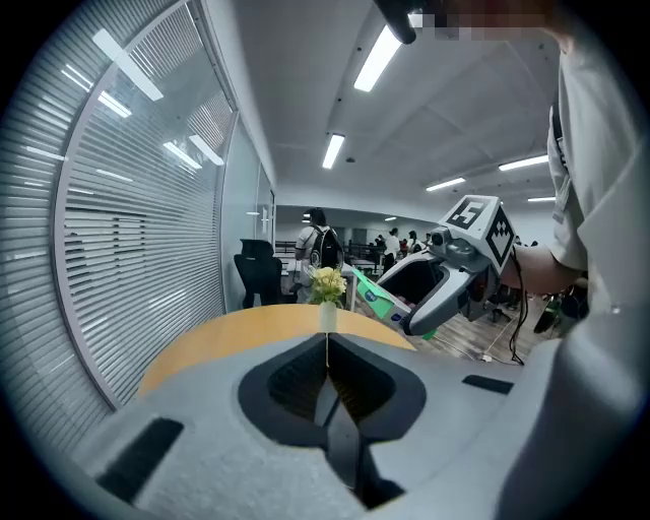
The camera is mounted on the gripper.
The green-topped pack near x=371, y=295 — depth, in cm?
Looks like 15.6 cm.
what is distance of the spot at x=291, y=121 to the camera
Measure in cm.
The depth is 244.2 cm.
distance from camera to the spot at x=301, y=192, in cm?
420.3 cm.
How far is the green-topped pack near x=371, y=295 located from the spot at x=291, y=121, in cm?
Just about 374.1 cm.
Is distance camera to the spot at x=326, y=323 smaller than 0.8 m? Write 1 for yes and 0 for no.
1
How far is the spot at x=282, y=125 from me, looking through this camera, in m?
Its depth is about 2.535 m.
